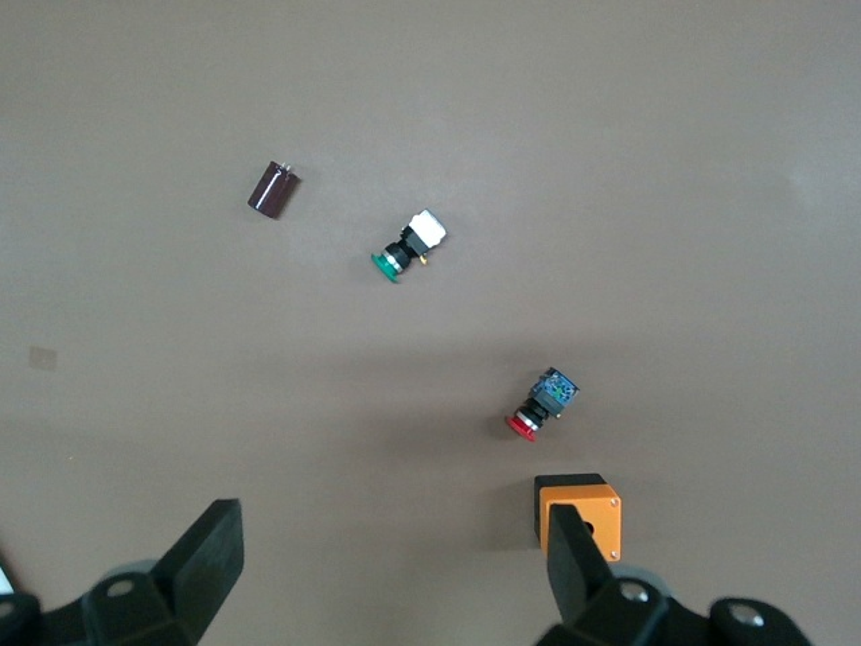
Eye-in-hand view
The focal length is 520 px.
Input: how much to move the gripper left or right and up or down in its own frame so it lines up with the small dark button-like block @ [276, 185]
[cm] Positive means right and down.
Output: -14.5, -15.8
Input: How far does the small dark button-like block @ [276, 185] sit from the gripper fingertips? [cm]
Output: 44.1
